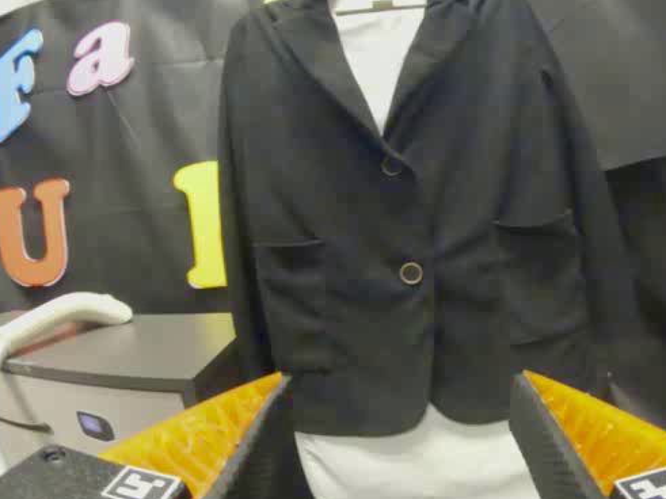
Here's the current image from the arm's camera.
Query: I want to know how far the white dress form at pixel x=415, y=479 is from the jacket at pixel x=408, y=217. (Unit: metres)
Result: 0.319 m.
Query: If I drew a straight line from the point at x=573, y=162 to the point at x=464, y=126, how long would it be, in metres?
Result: 0.135 m.
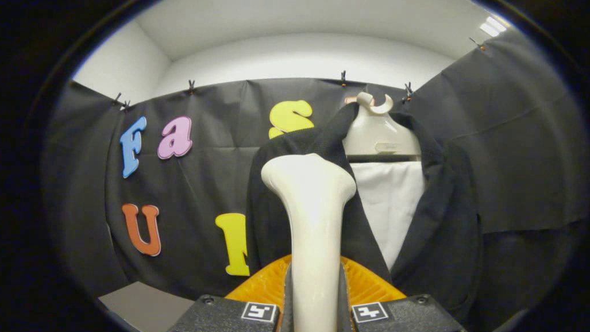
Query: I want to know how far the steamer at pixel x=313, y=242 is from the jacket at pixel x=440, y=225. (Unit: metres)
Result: 0.200 m.
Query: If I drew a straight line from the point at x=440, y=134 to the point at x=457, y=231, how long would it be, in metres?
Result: 0.562 m.
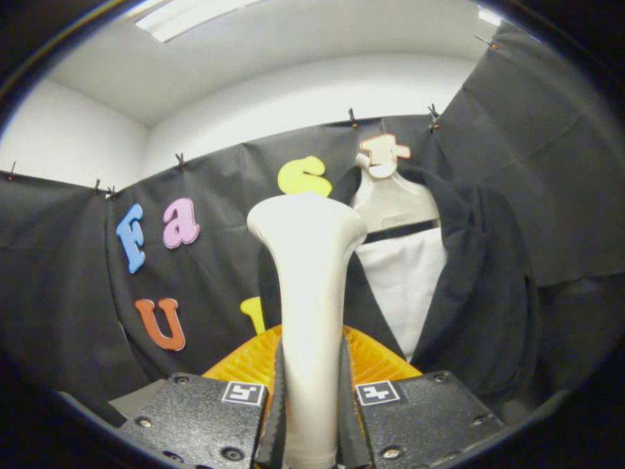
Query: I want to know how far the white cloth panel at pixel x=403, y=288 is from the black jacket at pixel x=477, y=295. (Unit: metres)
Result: 0.102 m.
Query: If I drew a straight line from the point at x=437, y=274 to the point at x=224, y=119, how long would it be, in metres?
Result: 1.214 m.
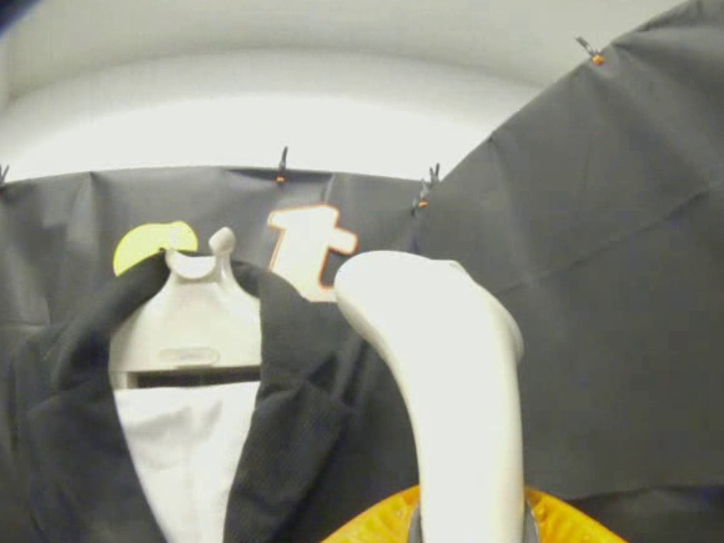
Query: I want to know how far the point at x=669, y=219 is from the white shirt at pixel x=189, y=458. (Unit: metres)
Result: 0.521 m.
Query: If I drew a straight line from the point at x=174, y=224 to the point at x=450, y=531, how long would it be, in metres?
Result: 0.852 m.
